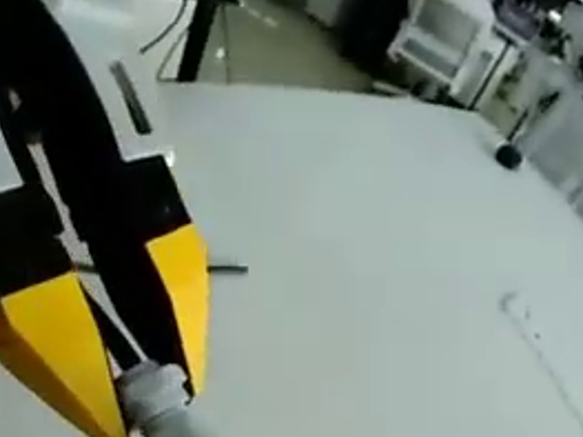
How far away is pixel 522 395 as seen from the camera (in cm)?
43.3

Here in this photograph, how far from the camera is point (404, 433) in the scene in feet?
1.116

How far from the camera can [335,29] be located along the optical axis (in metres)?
3.723

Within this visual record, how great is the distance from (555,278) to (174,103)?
0.625 meters

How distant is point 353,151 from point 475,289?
0.816 ft

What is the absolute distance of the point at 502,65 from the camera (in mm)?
3560

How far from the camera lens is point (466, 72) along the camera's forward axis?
2516 mm

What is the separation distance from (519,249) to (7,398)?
691 millimetres

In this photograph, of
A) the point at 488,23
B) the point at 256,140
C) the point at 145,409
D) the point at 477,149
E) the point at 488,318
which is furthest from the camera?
the point at 488,23

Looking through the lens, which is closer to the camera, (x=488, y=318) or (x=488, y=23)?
(x=488, y=318)

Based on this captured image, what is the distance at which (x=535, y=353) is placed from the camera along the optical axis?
497 millimetres

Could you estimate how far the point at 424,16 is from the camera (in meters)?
2.483

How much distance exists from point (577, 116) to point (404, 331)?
1023 mm

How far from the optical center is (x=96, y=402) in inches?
3.71

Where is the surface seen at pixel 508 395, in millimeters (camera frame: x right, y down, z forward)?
(232, 173, 424)

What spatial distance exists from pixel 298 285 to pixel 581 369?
1.421ft

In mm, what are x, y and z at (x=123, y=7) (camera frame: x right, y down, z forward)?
(-50, -68, 131)

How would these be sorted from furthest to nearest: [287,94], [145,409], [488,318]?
[287,94]
[488,318]
[145,409]

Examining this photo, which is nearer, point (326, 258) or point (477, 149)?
point (326, 258)

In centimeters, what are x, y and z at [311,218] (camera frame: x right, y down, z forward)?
(2.1, 0.0, 49.4)

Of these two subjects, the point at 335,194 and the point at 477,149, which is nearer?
the point at 335,194

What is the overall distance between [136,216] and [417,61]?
8.980ft

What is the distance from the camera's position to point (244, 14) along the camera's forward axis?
3403 millimetres
